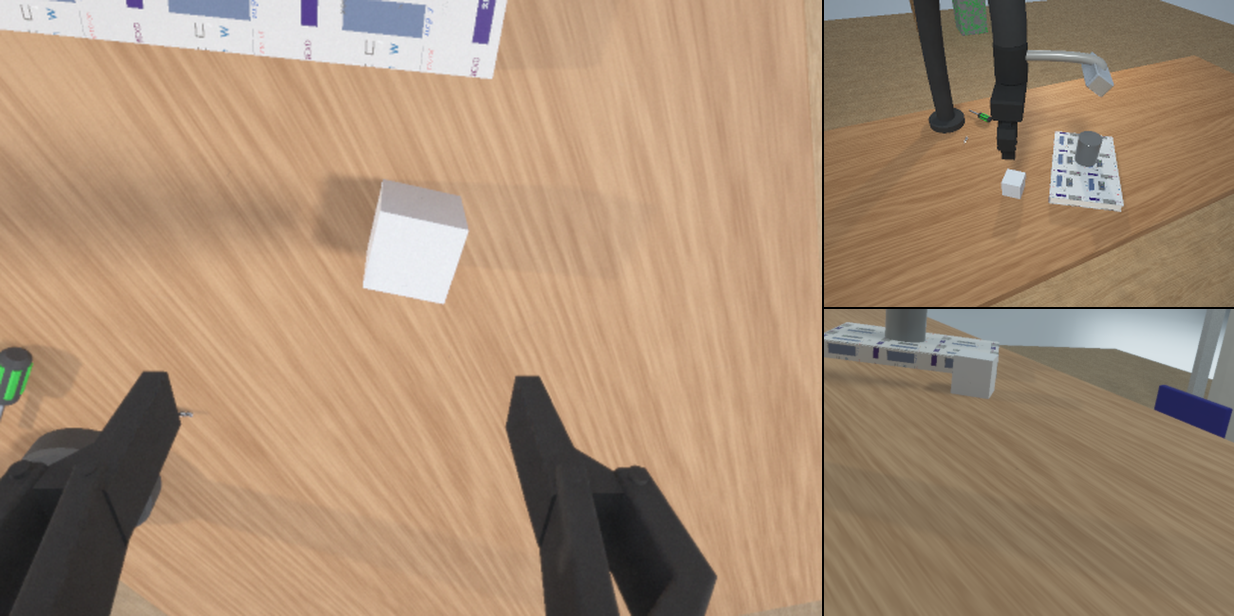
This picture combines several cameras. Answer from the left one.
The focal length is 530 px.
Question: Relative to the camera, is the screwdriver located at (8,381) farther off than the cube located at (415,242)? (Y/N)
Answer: Y

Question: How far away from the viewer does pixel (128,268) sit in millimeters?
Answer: 274

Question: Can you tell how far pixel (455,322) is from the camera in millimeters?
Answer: 296

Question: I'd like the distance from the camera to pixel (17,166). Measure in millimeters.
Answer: 243

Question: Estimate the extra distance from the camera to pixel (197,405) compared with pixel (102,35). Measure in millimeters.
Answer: 133

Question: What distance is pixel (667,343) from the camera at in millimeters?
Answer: 305

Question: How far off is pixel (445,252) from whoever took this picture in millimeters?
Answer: 229

